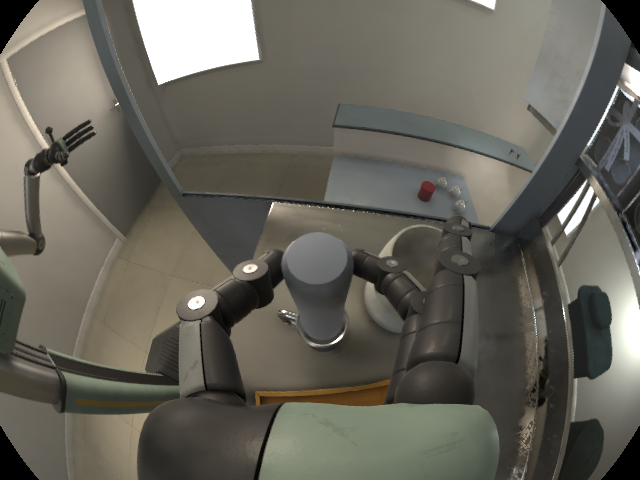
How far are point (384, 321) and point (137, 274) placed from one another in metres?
1.87

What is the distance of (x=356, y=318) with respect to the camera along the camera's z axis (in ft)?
1.26

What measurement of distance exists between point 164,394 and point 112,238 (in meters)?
1.62

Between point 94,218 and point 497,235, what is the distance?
2.46 metres

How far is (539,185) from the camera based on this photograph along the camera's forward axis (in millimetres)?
315

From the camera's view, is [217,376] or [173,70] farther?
[173,70]

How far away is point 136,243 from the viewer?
152.2 cm

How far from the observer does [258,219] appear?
2.051ft

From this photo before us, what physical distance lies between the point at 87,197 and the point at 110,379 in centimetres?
158.4

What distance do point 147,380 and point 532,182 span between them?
1.38 metres

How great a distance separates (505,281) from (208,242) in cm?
99.2

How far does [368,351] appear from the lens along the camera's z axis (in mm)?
350

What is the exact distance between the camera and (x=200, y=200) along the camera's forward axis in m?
0.59

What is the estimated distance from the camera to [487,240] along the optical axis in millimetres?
463

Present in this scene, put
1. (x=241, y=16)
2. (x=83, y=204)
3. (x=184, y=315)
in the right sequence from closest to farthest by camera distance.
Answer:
(x=184, y=315), (x=241, y=16), (x=83, y=204)

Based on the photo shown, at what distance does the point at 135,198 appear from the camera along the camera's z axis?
1.62 m

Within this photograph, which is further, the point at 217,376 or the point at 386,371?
the point at 386,371

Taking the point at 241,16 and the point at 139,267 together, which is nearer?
the point at 241,16

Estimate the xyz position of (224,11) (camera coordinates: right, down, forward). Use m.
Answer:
(-0.672, -1.609, 0.863)

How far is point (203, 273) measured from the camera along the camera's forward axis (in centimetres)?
136.8

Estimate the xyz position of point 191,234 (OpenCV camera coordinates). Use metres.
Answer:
(-1.007, -0.043, 1.548)

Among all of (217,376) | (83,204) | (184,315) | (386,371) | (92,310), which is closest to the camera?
(217,376)

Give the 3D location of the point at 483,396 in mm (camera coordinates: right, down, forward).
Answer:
(318, 304, 273)
